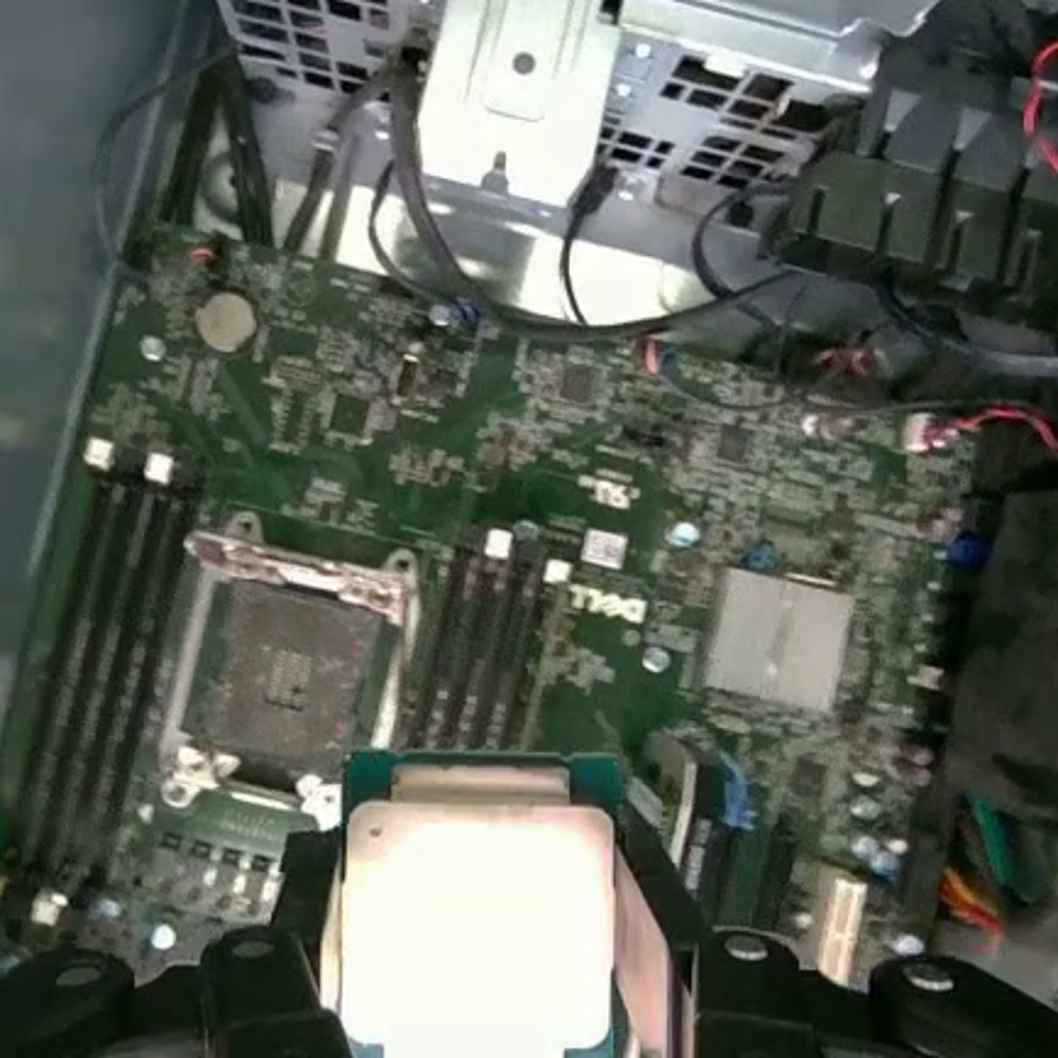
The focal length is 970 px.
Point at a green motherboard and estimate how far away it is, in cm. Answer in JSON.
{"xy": [365, 519], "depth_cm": 33.4}
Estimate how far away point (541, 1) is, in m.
0.260
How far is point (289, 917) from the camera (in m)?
0.124
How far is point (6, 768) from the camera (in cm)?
32.7
